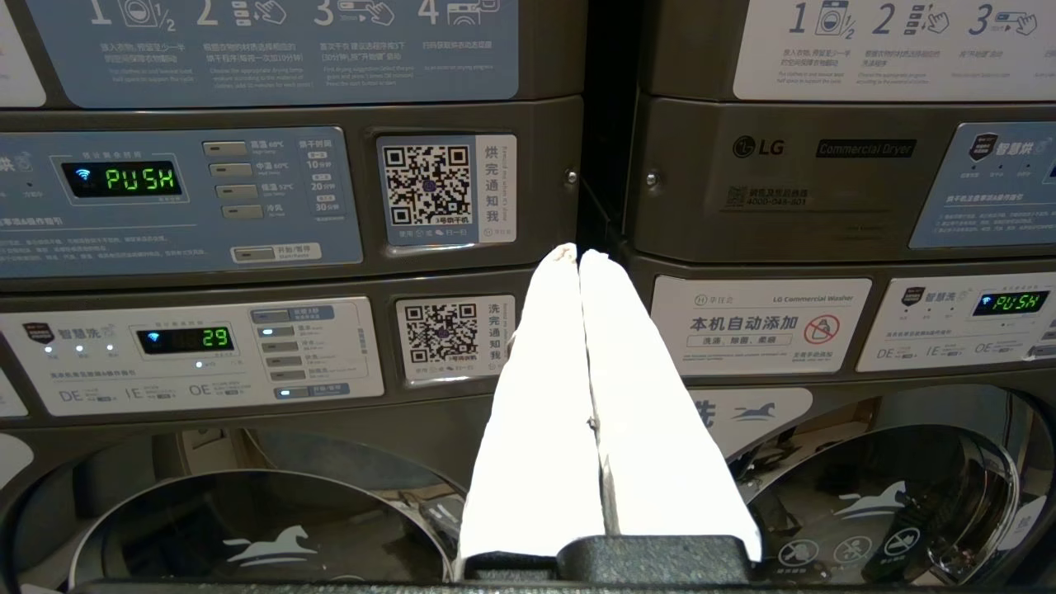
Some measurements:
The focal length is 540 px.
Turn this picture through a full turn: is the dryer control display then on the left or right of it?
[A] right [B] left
[A] right
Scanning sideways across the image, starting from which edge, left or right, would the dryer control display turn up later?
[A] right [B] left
[B] left
